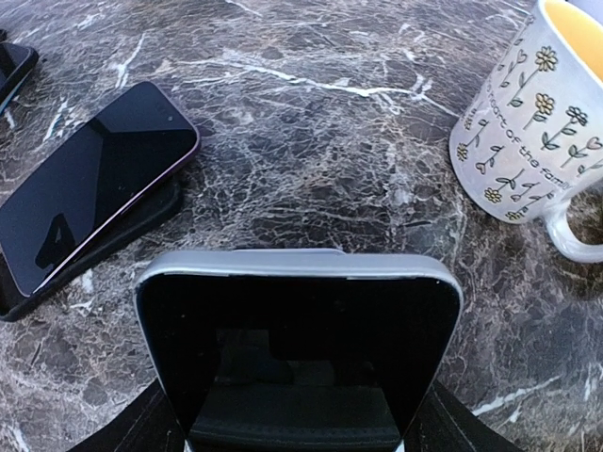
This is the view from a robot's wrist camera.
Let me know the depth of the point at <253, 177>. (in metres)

0.187

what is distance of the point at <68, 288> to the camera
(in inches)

6.3

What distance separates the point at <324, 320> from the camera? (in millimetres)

64

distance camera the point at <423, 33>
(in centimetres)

24.6

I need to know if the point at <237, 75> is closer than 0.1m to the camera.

no

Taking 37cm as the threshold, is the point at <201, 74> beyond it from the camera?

no

